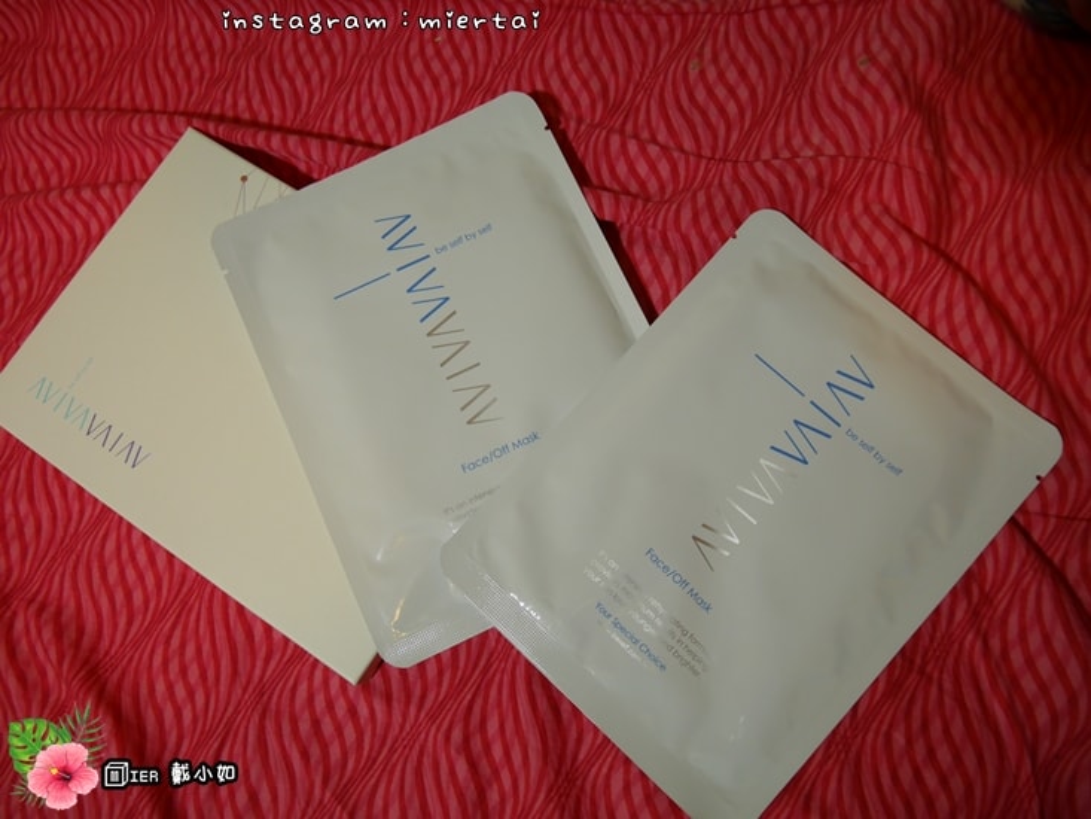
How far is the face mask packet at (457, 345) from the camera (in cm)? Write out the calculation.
Opposite edges: (286, 197), (485, 630)
True size ≈ 17.2 cm
Apparent size = √((485 − 286)² + (630 − 197)²) = 477 px
Focal length ≈ 760 px
Distance = focal length × true size / apparent size = 760 × 17.2 / 477 = 27.4 cm
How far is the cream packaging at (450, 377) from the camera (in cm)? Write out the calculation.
Opposite edges: (288, 195), (487, 630)
True size ≈ 17.2 cm
Apparent size = √((487 − 288)² + (630 − 195)²) = 478 px
Distance = focal length × true size / apparent size = 760 × 17.2 / 478 = 27.3 cm
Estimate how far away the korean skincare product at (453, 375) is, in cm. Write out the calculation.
Opposite edges: (287, 197), (487, 628)
True size ≈ 17.2 cm
Apparent size = √((487 − 287)² + (628 − 197)²) = 475 px
Distance = focal length × true size / apparent size = 760 × 17.2 / 475 = 27.5 cm
